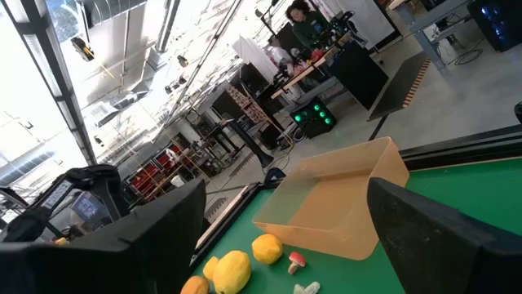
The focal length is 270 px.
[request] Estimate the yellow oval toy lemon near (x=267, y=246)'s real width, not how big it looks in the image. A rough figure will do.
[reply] 5 cm
